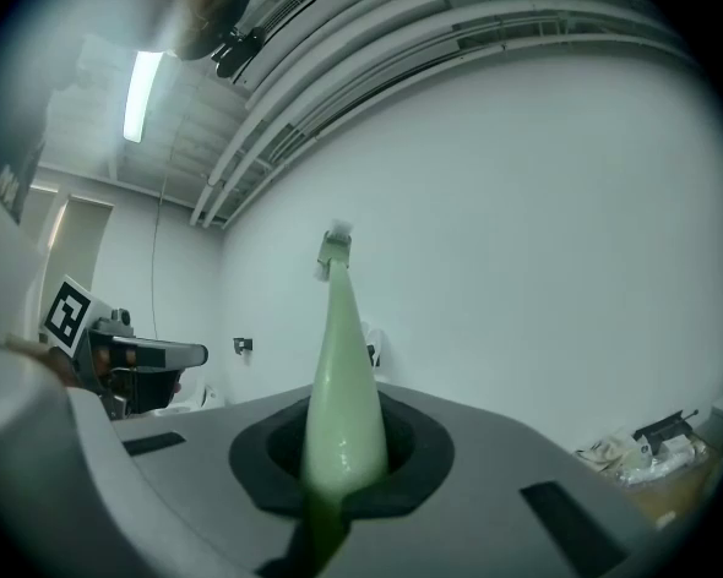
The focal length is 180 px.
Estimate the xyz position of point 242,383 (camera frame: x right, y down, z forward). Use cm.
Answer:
(-104.3, 84.5, 134.0)

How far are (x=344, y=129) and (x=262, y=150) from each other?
71.5 cm

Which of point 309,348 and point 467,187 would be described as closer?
point 467,187

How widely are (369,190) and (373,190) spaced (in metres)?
0.023

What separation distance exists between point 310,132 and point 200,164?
1.329 m

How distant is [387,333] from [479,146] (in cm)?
88.7

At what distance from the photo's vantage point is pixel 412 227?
2.396ft

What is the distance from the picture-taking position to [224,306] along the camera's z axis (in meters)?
1.733

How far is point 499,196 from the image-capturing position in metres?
0.550

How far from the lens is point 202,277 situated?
184.8 cm

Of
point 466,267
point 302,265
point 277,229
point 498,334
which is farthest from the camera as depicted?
point 277,229

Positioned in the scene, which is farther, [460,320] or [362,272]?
[362,272]

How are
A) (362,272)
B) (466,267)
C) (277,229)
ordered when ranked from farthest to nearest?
(277,229)
(362,272)
(466,267)

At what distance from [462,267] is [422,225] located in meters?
0.233

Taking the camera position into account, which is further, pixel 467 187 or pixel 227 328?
pixel 227 328

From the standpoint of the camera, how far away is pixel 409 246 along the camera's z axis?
0.727 meters

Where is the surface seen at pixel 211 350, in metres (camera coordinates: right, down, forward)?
(-1.767, 0.744, 1.744)

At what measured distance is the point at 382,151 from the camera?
33.73 inches

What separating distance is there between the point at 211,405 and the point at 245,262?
4.288 ft

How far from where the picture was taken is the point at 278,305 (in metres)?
1.153

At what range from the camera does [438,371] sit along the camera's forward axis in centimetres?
60.6

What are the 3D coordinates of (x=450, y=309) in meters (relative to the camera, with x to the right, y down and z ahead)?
(0.313, 0.071, 0.617)

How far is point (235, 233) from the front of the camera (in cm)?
185.2
